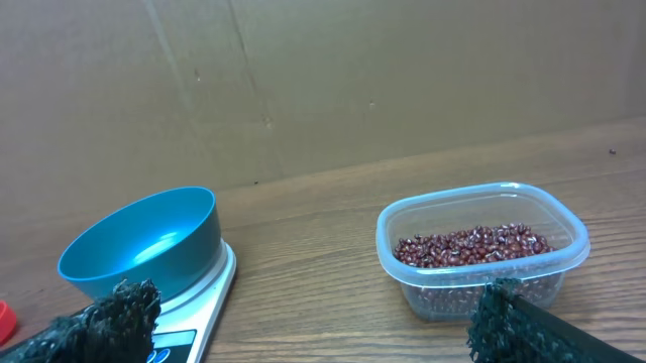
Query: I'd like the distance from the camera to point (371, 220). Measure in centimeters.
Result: Roughly 44.9 centimeters from the viewpoint.
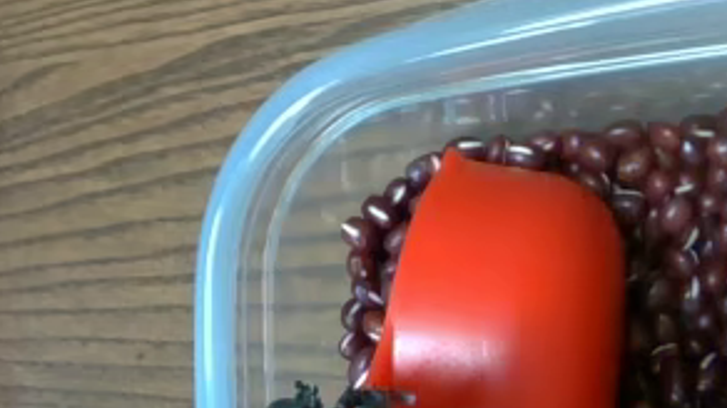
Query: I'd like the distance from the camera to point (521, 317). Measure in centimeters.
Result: Roughly 12.3 centimeters from the viewpoint.
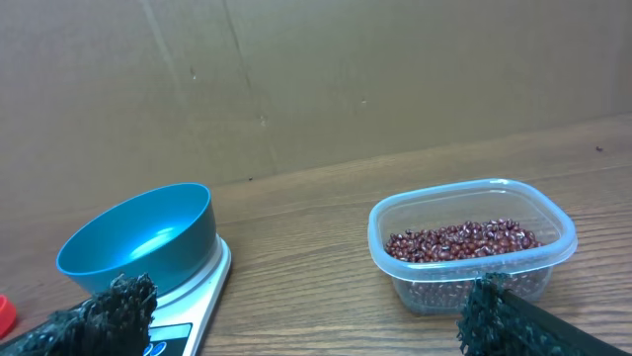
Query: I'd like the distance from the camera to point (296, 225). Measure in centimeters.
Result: Roughly 46.7 centimeters from the viewpoint.
